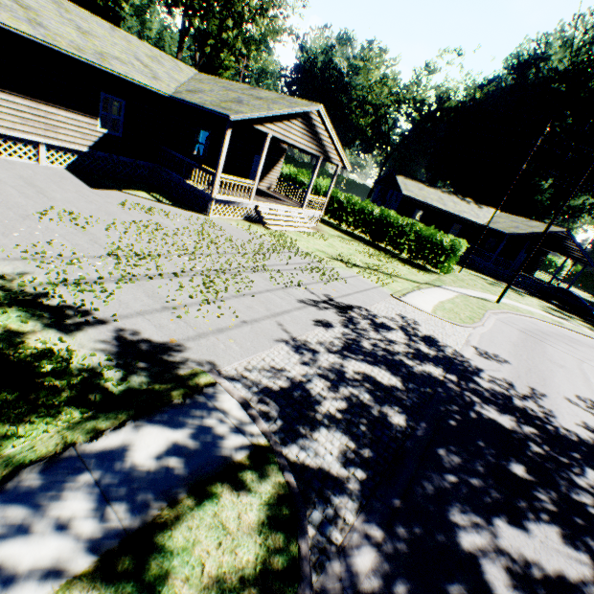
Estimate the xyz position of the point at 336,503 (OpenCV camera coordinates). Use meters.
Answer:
(0.53, 2.77, 4.15)

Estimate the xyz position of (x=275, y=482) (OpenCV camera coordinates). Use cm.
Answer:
(-28, 242, 403)

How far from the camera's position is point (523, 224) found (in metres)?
33.0

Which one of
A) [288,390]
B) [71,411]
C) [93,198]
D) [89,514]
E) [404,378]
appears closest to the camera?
[89,514]

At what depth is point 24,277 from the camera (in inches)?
242

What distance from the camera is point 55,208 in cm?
960

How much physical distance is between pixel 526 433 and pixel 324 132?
1743 cm

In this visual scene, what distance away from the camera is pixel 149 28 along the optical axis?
64217 millimetres

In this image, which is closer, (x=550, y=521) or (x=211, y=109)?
(x=550, y=521)

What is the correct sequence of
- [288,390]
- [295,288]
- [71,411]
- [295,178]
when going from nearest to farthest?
[71,411] → [288,390] → [295,288] → [295,178]

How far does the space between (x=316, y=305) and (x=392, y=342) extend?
2.57 metres

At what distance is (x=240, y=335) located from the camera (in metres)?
6.91

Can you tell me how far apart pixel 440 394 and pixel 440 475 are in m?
2.64

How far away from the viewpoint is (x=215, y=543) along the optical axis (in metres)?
3.22

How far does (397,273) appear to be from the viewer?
1802 cm

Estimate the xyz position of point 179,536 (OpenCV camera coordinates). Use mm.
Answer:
(-1205, 2452, 3177)

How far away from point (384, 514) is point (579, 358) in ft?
54.1

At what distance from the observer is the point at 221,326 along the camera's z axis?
6981 millimetres

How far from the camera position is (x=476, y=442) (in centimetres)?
636

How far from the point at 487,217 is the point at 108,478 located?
42.5 metres

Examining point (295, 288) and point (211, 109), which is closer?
point (295, 288)

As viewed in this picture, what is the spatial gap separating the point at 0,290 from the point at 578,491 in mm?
11641
